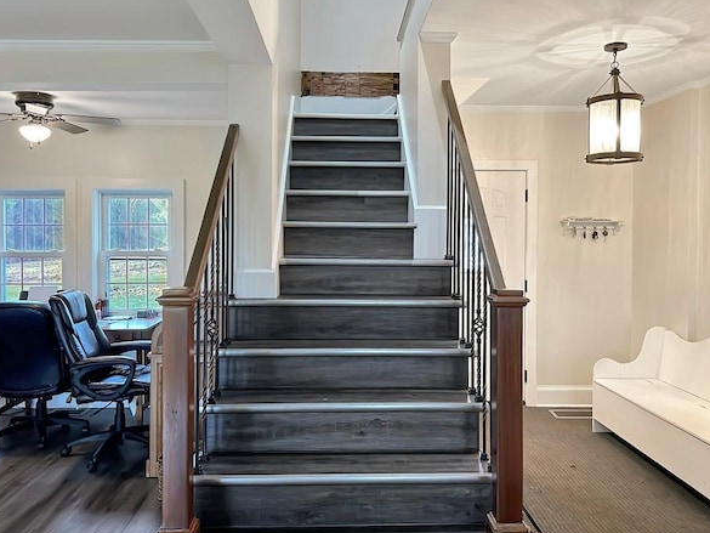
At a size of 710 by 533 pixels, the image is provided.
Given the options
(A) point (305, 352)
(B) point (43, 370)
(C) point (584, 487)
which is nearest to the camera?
(A) point (305, 352)

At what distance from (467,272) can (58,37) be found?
254cm

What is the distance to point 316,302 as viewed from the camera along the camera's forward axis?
9.68ft

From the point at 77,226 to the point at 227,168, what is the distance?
3.35 metres

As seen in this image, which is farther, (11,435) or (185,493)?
(11,435)

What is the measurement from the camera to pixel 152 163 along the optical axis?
5416mm

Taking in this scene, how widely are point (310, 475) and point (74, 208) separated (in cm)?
418

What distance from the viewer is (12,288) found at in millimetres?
5471

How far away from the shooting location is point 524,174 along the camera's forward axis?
4.90 metres

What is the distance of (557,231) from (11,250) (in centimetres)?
498

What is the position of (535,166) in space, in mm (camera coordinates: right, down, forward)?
(1518, -835, 4902)

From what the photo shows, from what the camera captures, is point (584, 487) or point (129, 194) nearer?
point (584, 487)

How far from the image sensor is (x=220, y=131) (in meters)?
5.44

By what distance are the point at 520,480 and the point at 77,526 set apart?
2204mm

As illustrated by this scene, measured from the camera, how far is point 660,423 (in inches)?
135

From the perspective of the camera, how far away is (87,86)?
3.35 metres

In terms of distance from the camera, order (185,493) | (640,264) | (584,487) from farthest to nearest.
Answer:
(640,264)
(584,487)
(185,493)

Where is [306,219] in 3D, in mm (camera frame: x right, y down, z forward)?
(-307, -298, 3683)

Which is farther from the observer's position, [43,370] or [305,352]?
[43,370]

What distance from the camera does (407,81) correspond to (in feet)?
12.8

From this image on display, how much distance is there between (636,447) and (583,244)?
1816 millimetres

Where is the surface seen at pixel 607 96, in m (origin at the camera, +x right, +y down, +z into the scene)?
(1.39, -0.94, 3.23)

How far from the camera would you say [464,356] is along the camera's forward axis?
2.67 meters
